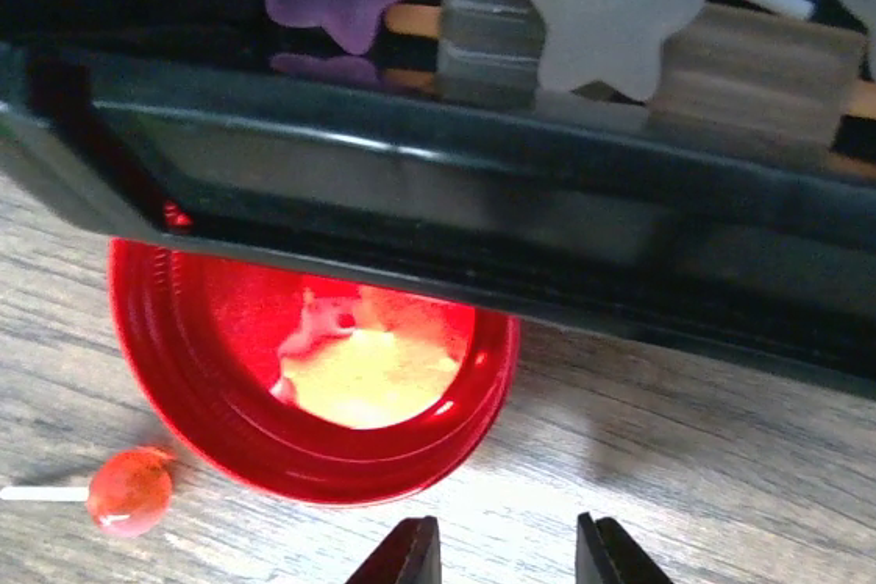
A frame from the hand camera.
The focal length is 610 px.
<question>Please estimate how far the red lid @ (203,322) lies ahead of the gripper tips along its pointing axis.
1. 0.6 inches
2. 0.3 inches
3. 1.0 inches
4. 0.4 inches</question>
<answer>3</answer>
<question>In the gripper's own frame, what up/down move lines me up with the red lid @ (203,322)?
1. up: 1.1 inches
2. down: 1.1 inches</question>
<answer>1</answer>
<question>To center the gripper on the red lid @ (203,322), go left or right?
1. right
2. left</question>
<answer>2</answer>
